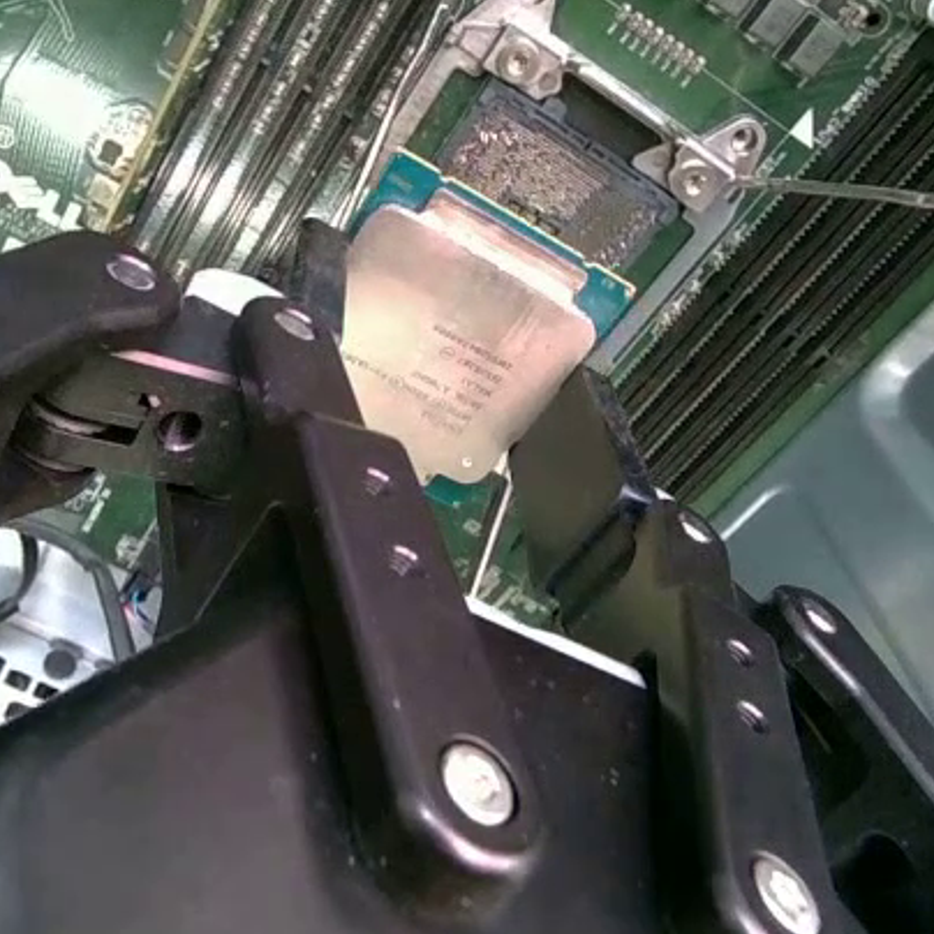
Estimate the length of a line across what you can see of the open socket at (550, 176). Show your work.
Physical span ≈ 5.2 cm
Opposite edges: (457, 118), (651, 240)
Span in pixels = sqrt((651 - 457)^2 + (240 - 118)^2) = 229 px
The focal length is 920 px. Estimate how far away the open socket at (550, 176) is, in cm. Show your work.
Distance from the camera = focal length * physical span / span in pixels = 920 * 5.2 / 229 = 20.9 cm
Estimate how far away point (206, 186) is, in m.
0.21
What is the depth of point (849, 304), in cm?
21.2
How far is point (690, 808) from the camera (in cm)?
7.2
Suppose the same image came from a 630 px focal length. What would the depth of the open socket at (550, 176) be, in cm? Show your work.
Distance from the camera = focal length * physical span / span in pixels = 630 * 5.2 / 229 = 14.3 cm
